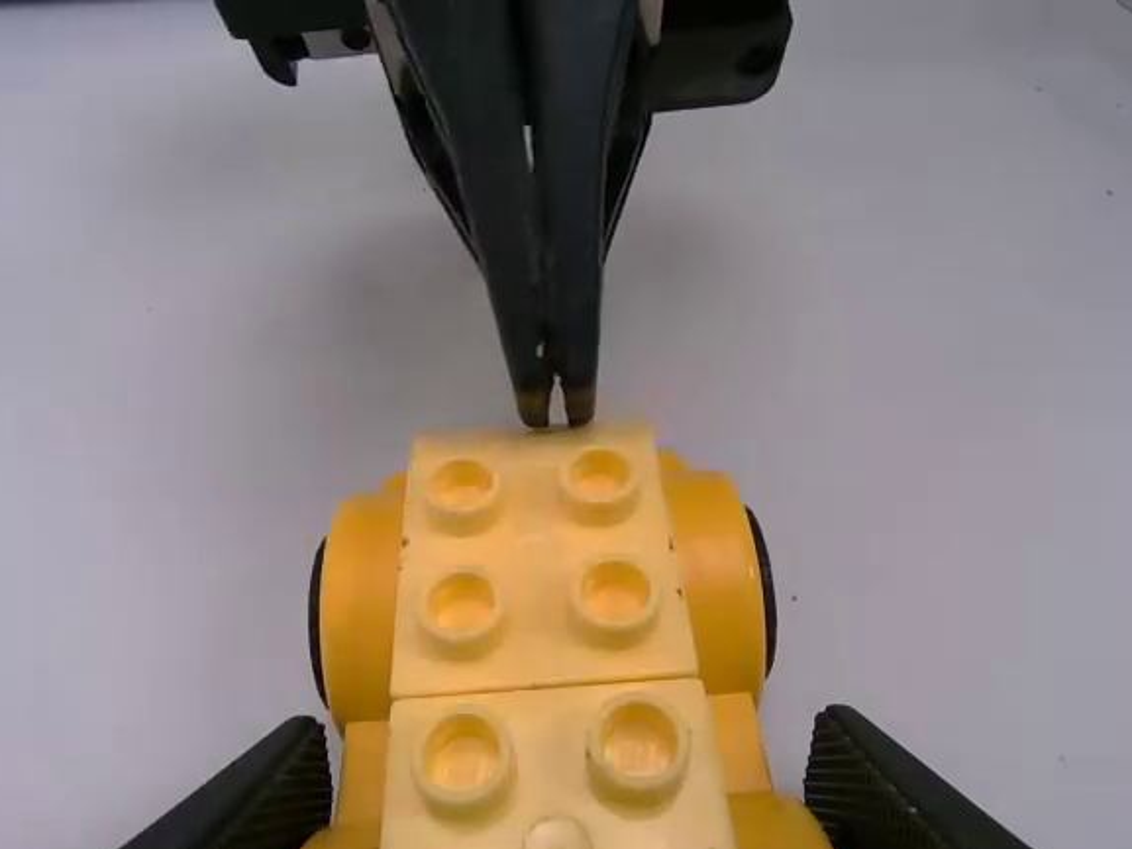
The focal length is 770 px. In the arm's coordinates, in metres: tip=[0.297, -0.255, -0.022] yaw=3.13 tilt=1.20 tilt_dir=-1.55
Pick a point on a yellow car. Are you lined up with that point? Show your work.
Yellow car: pixel (546, 648)
Spot straight below the gripper: (571, 755)
Gap right in the image ≈ -0.001 m
Gap up in the image ≈ 0.002 m
Image right, in the arm's axes = (cos(yaw), sin(yaw)) = (cos(3.13), sin(3.13)) = (-1.000, 0.012)
Image up, in the arm's axes = (-sin(yaw), cos(yaw)) = (-0.012, -1.000)
Move = gap right × image right + gap up × image up = -0.001 × (-1.000, 0.012) + 0.002 × (-0.012, -1.000) = (0.001, -0.002) m
Goal = tip + move = (0.297, -0.255) + (0.001, -0.002) = (0.298, -0.257) m
Distance to move = √(0.001² + (-0.002)²) = 0.002 m
Lined up (within 0.02 m)? 0.002 < 0.02, so yes
